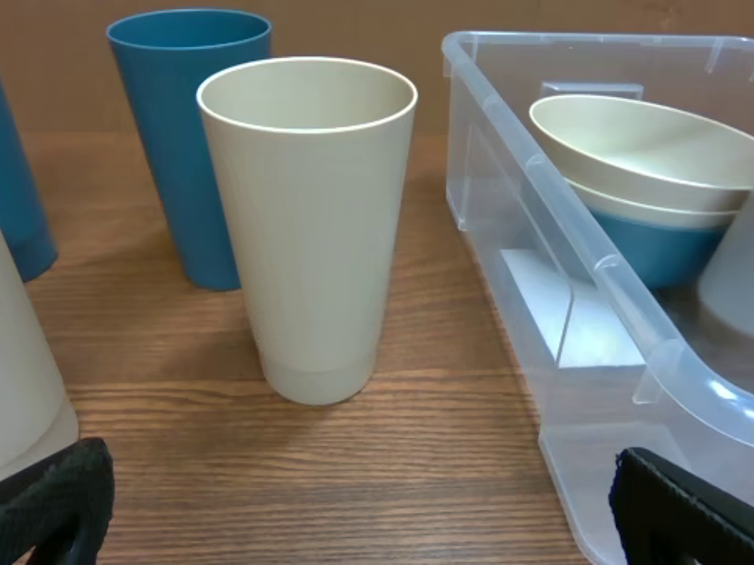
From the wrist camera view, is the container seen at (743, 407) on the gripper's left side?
No.
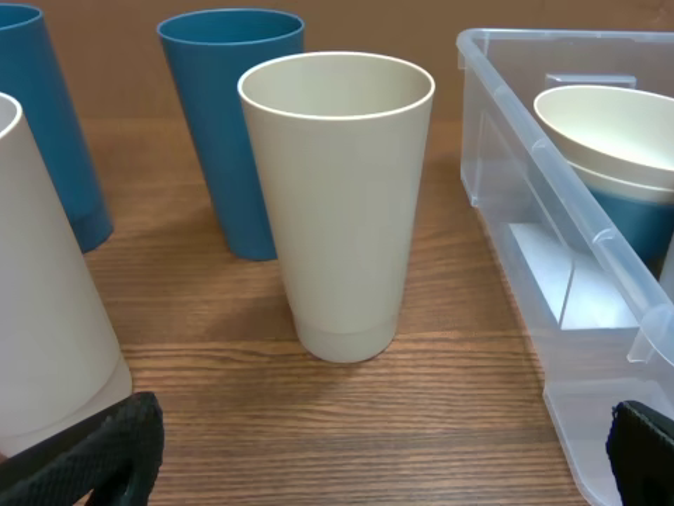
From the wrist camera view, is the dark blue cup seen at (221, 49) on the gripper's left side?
Yes.
